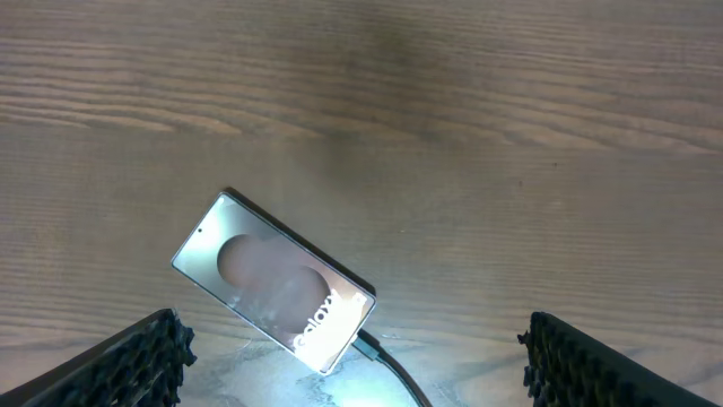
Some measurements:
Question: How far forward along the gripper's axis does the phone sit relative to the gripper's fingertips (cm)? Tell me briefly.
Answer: Estimated 17.7 centimetres.

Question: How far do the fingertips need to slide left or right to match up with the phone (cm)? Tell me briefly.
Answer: Probably 7.1 centimetres left.

